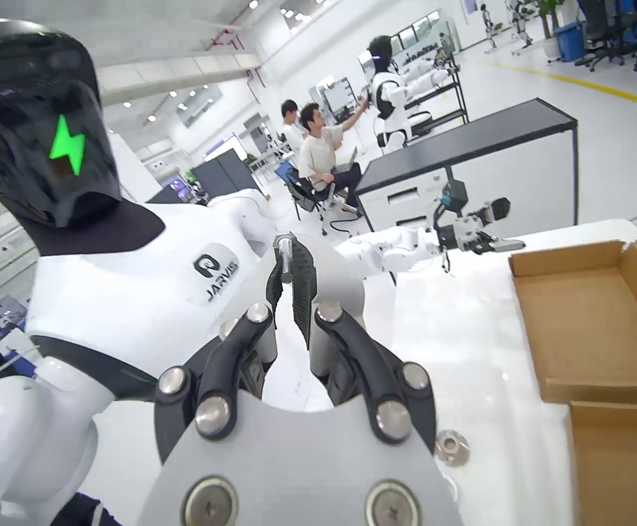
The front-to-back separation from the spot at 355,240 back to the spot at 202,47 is 3.99 m.
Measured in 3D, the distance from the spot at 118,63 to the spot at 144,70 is 0.40 m.
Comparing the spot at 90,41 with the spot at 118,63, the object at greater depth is the spot at 118,63.
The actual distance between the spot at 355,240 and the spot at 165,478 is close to 0.62 m.
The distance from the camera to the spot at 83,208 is 0.30 m.
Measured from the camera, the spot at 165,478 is 0.05 m away.
